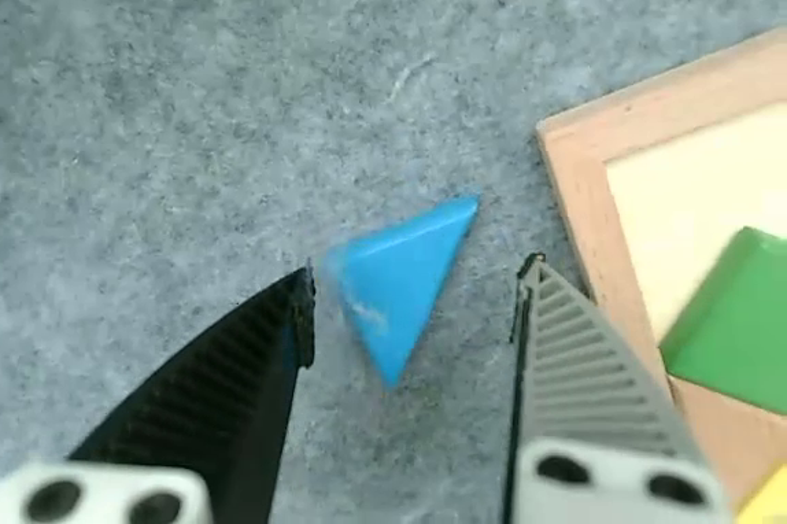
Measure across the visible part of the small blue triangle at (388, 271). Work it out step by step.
Real span ≈ 2.4 cm
Edges: (338, 248), (439, 294)
Span in pixels = √((439 − 338)² + (294 − 248)²) = 111 px
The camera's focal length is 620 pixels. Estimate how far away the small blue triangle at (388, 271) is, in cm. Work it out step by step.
Depth = focal length × real span / span in pixels = 620 × 2.4 / 111 = 13.4 cm
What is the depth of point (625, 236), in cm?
12.5
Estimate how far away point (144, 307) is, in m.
0.145
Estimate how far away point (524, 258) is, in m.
0.137
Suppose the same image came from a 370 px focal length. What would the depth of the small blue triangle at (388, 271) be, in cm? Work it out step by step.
Depth = focal length × real span / span in pixels = 370 × 2.4 / 111 = 8.0 cm
